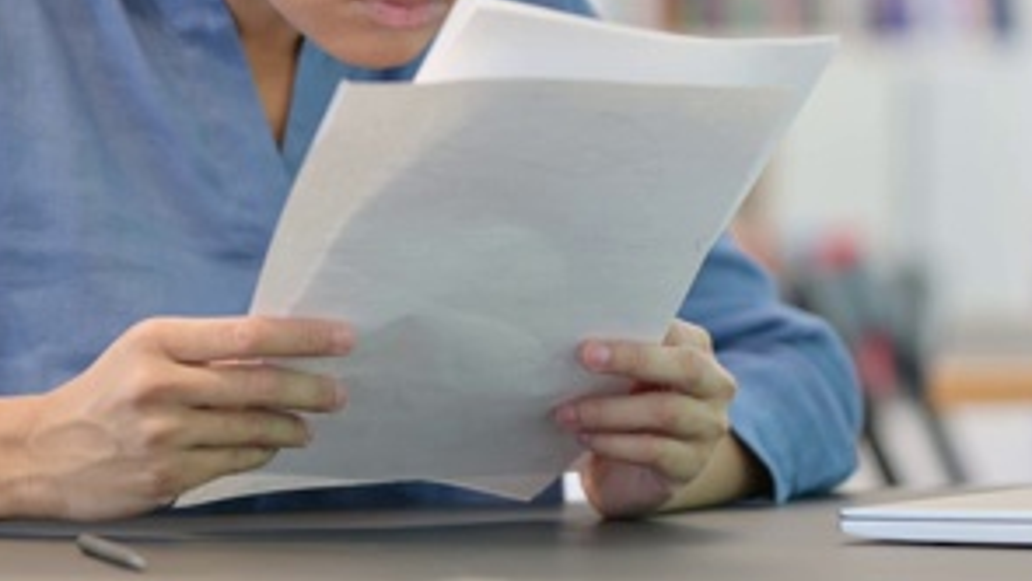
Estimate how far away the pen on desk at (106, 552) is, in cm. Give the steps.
Edges: (74, 538), (146, 567)
Actual span ≈ 3.0 cm
Span in the image = √((146 − 74)² + (567 − 538)²) = 78 px
Focal length ≈ 3400 px
Distance from the camera = focal length × actual span / span in the image = 3400 × 3.0 / 78 = 130.8 cm
